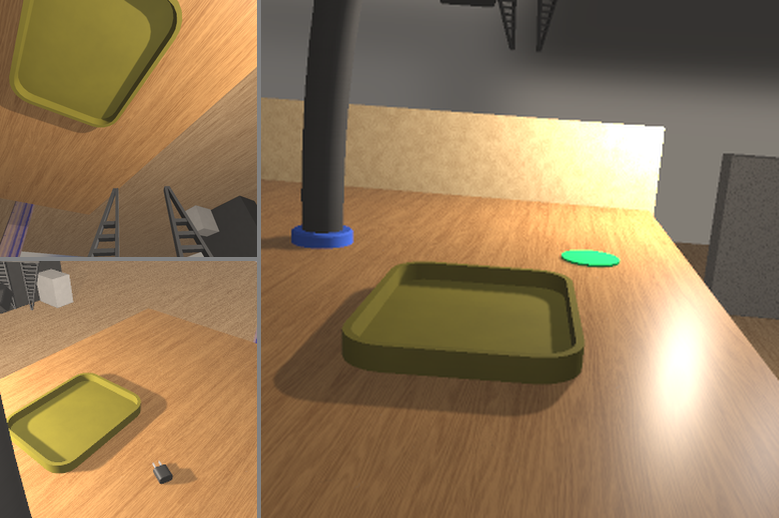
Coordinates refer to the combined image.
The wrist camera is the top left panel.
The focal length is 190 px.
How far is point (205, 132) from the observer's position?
5.656 feet

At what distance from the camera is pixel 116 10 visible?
0.947 ft

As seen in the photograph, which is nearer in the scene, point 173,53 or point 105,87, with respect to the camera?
point 173,53

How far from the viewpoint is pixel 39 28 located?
0.966ft

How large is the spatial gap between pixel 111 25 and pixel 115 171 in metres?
0.412

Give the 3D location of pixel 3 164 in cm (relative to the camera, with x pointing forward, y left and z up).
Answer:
(51.8, 35.6, -10.3)

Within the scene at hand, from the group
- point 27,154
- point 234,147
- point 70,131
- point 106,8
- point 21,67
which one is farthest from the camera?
point 234,147

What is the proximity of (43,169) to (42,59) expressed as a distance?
344 mm

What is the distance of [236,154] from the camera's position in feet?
6.560

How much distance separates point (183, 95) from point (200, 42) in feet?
0.359

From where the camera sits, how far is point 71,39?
0.311m

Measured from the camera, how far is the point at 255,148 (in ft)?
6.379

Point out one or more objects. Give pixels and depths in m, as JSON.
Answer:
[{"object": "tray", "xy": [90, 54], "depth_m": 0.330}]

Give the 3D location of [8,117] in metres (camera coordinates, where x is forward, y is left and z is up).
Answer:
(0.411, 0.269, 0.023)

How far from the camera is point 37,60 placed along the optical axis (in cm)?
32.9

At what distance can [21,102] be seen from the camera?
0.387 meters

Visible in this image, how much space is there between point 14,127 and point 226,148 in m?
1.948

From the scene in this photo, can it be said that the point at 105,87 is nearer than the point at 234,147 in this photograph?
Yes
